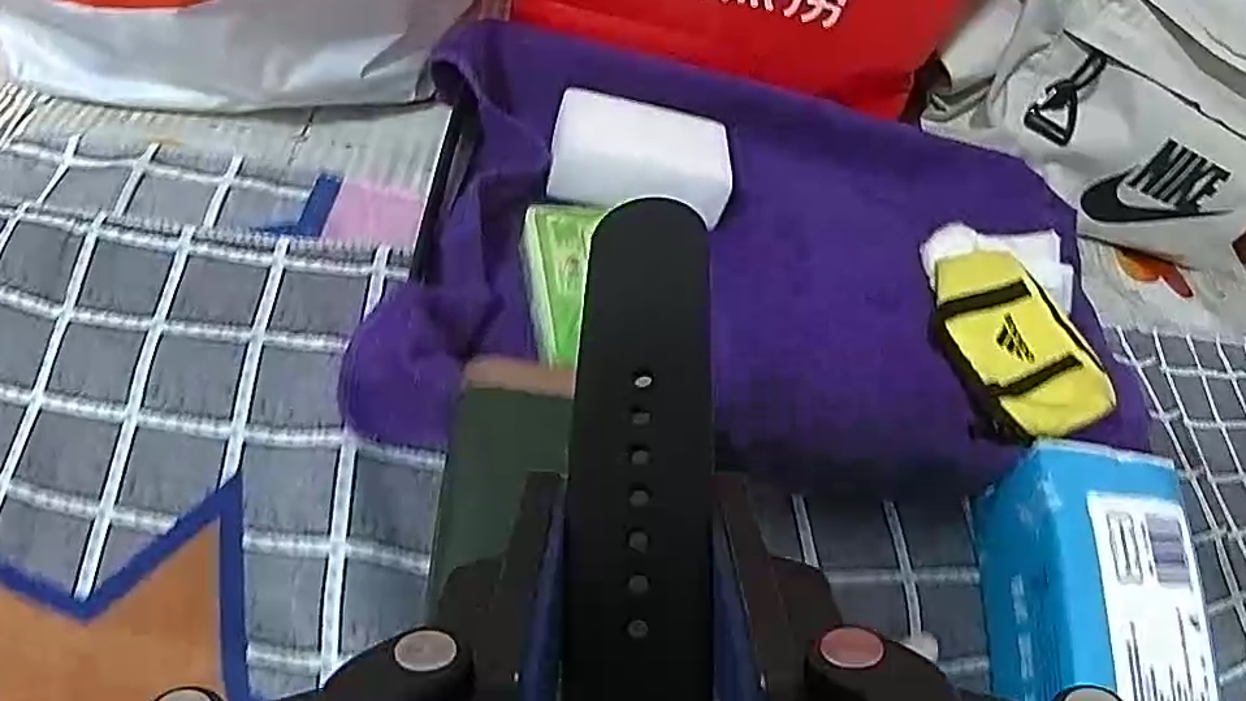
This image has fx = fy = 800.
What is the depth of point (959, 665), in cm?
27.1
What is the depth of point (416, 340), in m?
0.255
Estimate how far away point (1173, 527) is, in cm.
26.6
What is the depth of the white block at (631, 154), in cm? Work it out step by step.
True size: about 8.1 cm
Edges: (553, 141), (732, 172)
Size in the image = sqrt((732 - 553)^2 + (172 - 141)^2) = 182 px
Depth = focal length * true size / size in the image = 800 * 8.1 / 182 = 35.6 cm
